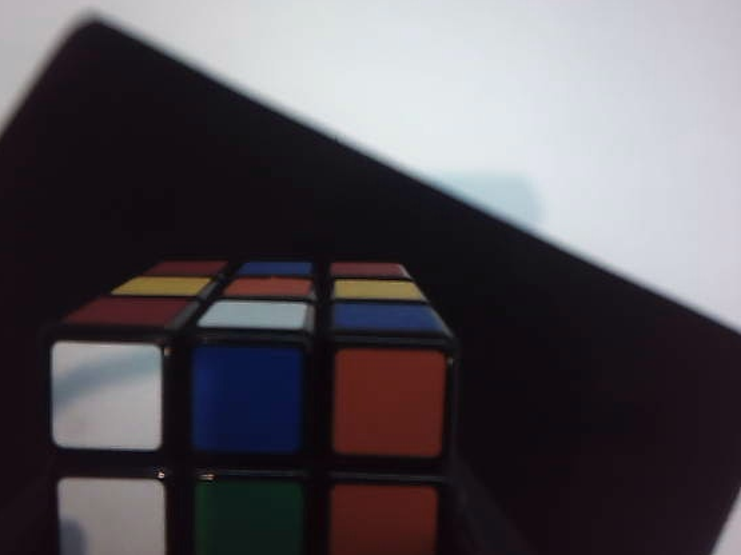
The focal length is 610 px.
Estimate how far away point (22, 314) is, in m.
0.287
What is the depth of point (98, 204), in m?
0.295
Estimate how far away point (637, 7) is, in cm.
29.0
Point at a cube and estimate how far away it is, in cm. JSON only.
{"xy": [250, 416], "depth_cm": 8.3}
